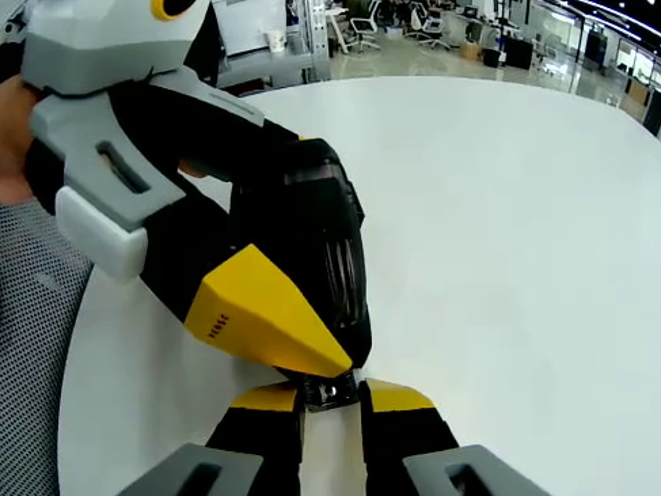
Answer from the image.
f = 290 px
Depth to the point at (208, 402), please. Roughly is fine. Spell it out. One hundred twenty millimetres.
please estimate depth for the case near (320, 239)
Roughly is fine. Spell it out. Eighty-nine millimetres.
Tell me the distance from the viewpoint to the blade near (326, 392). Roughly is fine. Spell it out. One hundred thirteen millimetres.
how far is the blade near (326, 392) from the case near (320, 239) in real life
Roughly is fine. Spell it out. Sixty-nine millimetres.
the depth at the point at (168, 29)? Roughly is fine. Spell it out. Seventy-nine millimetres.
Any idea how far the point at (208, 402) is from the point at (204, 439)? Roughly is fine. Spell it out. Twenty millimetres.
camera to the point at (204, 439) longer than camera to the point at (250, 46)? No.
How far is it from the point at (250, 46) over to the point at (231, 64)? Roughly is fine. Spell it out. One hundred forty millimetres.
